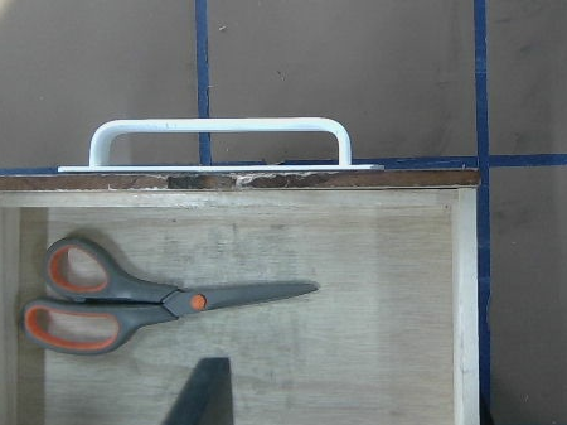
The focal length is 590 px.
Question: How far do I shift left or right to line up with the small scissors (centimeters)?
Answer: 17.1 centimeters left

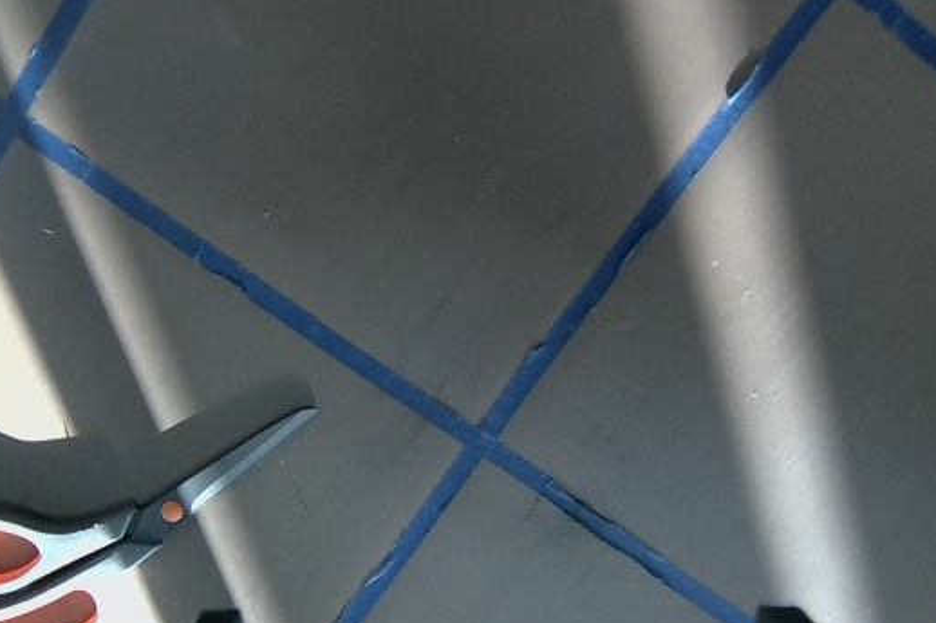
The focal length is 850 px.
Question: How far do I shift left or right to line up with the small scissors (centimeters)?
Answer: 19.8 centimeters left

